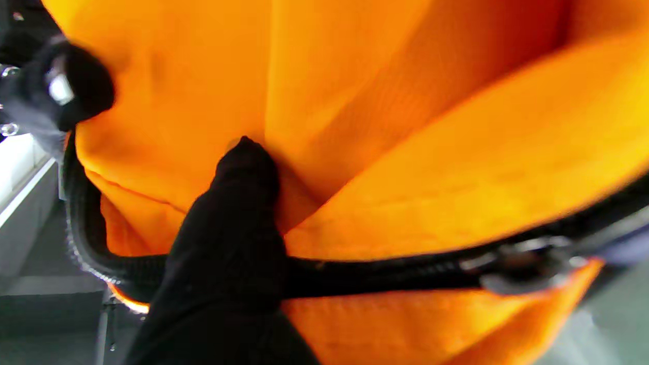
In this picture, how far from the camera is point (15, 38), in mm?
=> Close to 146 mm.
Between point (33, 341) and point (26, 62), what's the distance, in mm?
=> Looks like 2768 mm.
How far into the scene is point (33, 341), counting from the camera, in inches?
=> It's about 71.7 in away.
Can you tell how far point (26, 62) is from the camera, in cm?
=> 15.3 cm, roughly.
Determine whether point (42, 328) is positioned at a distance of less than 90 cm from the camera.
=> No
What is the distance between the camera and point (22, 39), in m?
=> Roughly 0.147 m.
